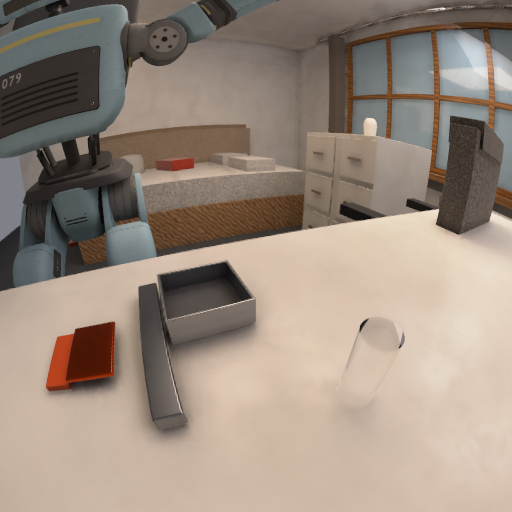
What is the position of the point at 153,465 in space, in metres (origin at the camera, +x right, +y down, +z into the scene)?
(-0.069, 0.141, 0.110)

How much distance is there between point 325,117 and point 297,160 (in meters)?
1.11

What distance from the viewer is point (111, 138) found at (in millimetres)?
2707

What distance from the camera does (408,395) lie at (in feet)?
0.50

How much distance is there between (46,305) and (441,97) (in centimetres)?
304.8

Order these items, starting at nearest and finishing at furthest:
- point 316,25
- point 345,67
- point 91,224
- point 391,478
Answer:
point 391,478 < point 91,224 < point 316,25 < point 345,67

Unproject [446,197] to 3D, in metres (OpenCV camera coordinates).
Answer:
(0.515, -0.158, 0.501)

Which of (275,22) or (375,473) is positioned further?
(275,22)

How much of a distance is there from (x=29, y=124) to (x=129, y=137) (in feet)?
10.34

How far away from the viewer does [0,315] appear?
0.690 ft

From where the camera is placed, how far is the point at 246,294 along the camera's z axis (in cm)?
24.6

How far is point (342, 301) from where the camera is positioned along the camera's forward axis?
0.906ft

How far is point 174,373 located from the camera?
0.583 feet

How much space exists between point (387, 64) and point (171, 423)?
344.3 centimetres

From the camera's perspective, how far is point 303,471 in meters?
0.11

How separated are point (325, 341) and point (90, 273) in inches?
14.03

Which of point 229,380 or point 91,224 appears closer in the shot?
point 229,380

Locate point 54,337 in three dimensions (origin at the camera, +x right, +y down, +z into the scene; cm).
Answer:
(-23.3, 9.4, 20.1)

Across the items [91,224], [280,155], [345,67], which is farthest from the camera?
[280,155]

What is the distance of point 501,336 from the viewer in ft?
0.60

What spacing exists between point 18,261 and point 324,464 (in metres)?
0.78

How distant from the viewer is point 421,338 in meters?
0.21

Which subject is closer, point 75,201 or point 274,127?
point 75,201
